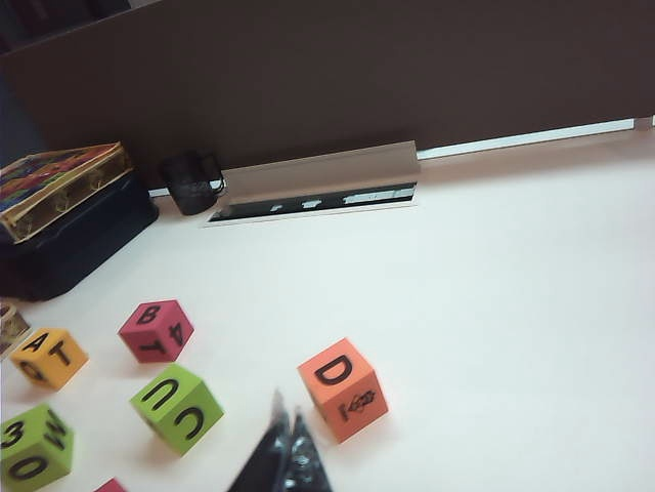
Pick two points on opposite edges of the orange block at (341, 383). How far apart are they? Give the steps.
Real size ≈ 7.0 cm
Endpoints: (322, 352), (367, 425)
Size in the image = √((367 − 322)² + (425 − 352)²) = 86 px
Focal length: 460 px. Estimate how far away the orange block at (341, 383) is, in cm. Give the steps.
Depth = focal length × real size / size in the image = 460 × 7.0 / 86 = 37.4 cm
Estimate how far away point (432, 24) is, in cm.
65.9
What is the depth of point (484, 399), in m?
0.381
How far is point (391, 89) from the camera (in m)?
0.729
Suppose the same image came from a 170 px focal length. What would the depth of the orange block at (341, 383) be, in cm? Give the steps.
Depth = focal length × real size / size in the image = 170 × 7.0 / 86 = 13.8 cm
